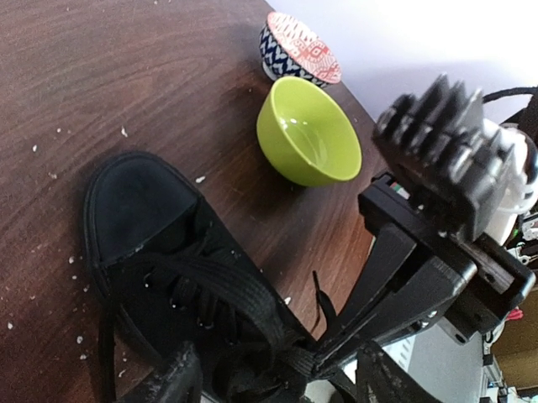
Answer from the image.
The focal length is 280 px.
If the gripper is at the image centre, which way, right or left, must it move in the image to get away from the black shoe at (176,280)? right
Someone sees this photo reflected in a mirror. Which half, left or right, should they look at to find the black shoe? right
